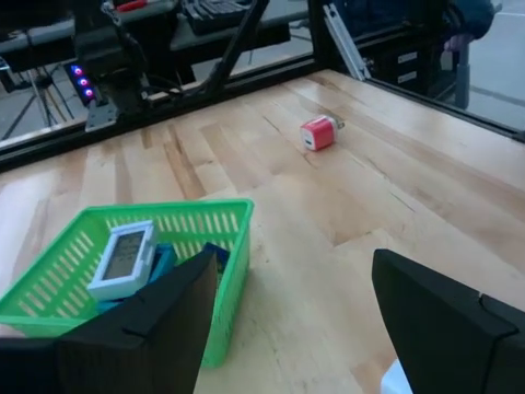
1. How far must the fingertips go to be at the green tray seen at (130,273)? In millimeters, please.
About 161 millimeters.
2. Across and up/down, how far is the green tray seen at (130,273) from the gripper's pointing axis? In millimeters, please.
99 millimeters left, 70 millimeters down.
